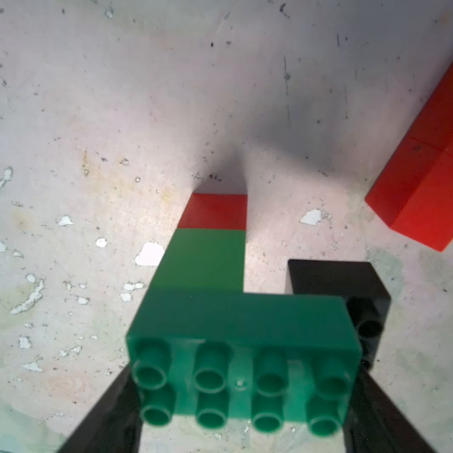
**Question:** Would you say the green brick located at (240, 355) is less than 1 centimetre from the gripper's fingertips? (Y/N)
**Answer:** N.

